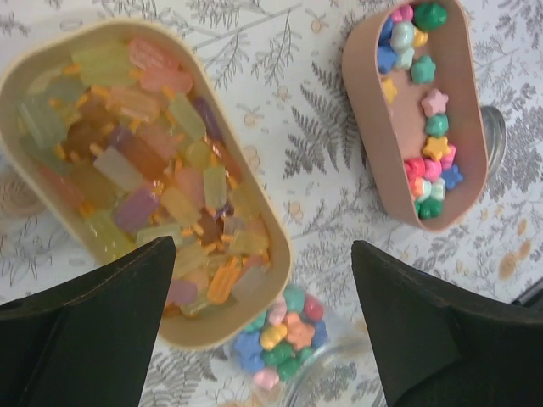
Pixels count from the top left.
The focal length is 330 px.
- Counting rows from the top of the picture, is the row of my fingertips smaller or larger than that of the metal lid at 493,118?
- larger
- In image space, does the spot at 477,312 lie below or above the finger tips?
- below
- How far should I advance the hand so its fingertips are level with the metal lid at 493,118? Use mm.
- ~219 mm
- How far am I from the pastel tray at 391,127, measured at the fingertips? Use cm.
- ~15.2 cm
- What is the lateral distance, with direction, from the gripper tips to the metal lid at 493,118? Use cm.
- 24.6 cm right
